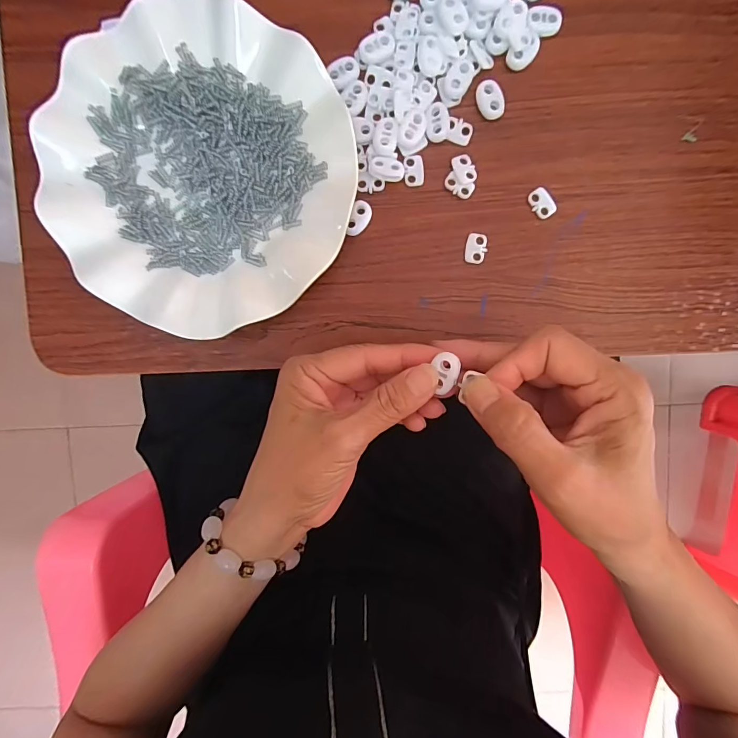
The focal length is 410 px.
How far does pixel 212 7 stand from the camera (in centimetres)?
24.6

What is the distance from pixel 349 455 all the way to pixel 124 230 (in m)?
0.203

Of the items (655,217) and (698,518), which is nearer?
(655,217)

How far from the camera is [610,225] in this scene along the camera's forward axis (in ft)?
0.864

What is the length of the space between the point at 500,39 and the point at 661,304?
0.195m

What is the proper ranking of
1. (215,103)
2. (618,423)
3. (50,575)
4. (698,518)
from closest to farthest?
(618,423) → (215,103) → (50,575) → (698,518)

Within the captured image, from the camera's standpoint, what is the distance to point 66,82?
25.1 centimetres

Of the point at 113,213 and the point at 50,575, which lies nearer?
the point at 113,213

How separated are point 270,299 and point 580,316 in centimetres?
20.0

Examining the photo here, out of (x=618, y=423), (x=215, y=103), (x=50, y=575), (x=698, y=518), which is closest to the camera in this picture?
(x=618, y=423)

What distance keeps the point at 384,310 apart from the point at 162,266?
0.469ft

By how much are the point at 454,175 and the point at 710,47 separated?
180 mm

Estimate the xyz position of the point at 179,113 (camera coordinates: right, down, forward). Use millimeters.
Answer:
(-116, -156, 260)

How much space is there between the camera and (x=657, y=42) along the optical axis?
261mm

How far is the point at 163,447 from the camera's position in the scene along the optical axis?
1.289 ft

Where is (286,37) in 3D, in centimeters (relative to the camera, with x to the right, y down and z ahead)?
(-4.7, -18.9, 24.3)

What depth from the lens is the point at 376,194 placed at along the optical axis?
0.878 feet

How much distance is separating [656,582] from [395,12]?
0.360 metres

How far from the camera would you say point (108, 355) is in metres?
0.271

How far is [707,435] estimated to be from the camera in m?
0.776

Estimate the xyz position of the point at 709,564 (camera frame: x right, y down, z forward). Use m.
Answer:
(0.608, 0.349, 0.691)

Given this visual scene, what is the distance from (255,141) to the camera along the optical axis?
25.9cm

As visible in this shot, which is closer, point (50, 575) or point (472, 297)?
point (472, 297)
